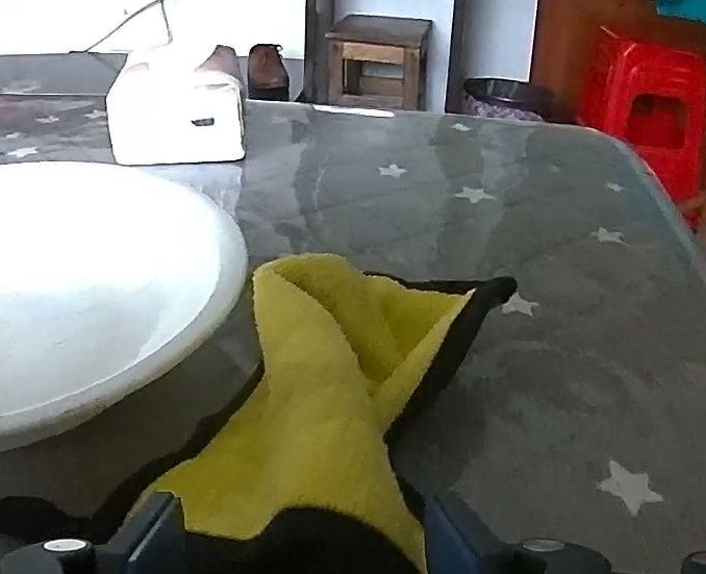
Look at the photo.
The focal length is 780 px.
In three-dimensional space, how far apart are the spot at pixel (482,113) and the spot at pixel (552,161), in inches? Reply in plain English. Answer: Somewhere around 62.8 in.
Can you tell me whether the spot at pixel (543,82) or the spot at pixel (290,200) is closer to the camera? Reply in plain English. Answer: The spot at pixel (290,200) sits closer.
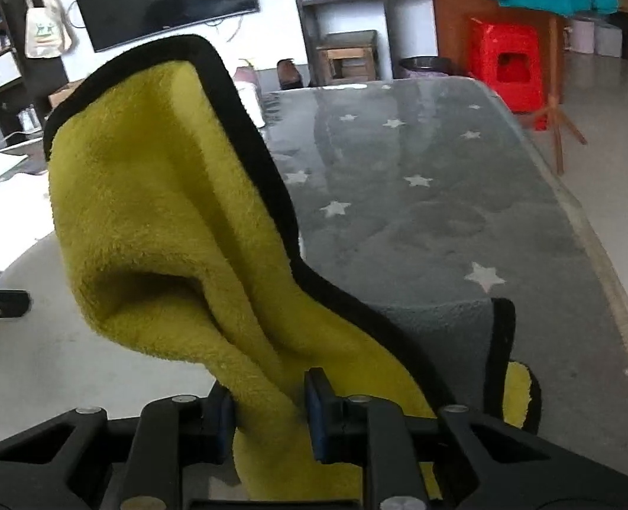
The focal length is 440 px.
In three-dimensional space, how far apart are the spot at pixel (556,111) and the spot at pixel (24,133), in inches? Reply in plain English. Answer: Somewhere around 122.1 in.
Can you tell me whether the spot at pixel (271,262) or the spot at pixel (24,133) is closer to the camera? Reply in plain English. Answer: The spot at pixel (271,262) sits closer.
